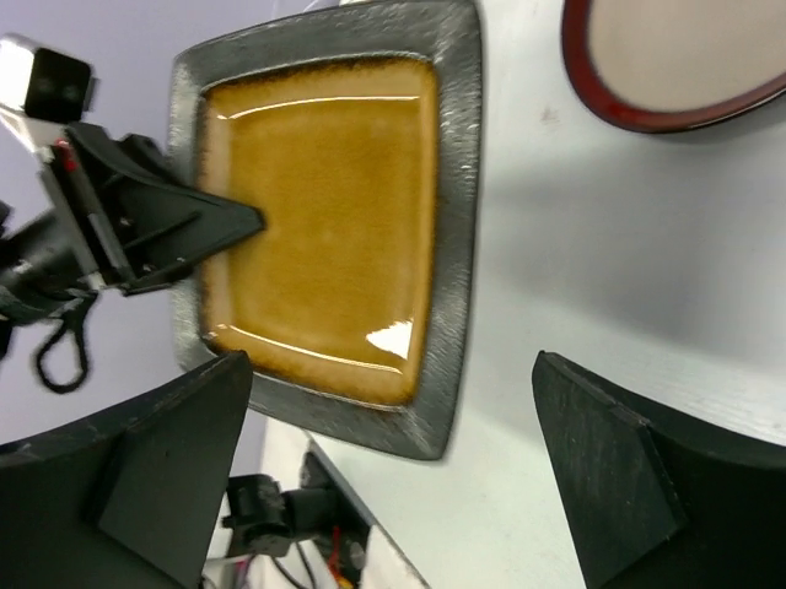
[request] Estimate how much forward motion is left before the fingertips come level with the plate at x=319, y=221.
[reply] Something like 10.4 cm.
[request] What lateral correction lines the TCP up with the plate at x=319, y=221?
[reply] Best guess: 3.5 cm to the left.
